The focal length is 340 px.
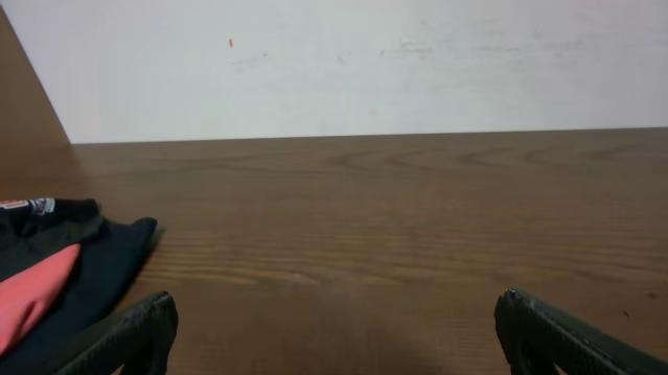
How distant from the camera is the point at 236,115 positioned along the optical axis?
2.031ft

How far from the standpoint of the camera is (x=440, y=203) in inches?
16.76

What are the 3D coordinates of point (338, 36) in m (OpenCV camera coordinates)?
(0.007, -0.242, 0.541)

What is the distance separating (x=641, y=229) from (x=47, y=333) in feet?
1.88

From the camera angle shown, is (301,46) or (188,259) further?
(301,46)

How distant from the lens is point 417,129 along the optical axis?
2.011ft

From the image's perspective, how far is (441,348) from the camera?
0.26 metres

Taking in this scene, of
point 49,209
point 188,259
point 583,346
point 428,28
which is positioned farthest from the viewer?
point 428,28

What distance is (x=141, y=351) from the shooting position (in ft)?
0.27

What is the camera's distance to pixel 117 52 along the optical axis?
0.57 metres

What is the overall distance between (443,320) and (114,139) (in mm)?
672

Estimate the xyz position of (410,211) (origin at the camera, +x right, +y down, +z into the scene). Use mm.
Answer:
(93, 29, 414)

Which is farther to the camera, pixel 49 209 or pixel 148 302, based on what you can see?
pixel 49 209

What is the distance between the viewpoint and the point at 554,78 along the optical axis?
1.820 ft

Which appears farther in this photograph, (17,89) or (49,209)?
(17,89)

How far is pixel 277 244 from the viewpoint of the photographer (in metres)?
0.37

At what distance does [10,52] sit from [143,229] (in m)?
0.46

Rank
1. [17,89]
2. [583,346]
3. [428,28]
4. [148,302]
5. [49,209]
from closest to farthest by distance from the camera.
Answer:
1. [583,346]
2. [148,302]
3. [49,209]
4. [428,28]
5. [17,89]

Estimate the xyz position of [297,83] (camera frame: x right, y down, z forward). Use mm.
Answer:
(-63, -179, 583)

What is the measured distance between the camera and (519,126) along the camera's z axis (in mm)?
600

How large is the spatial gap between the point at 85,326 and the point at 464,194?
16.63 inches

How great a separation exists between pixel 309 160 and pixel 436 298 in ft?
1.02

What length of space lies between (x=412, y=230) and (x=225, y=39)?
42.9 centimetres
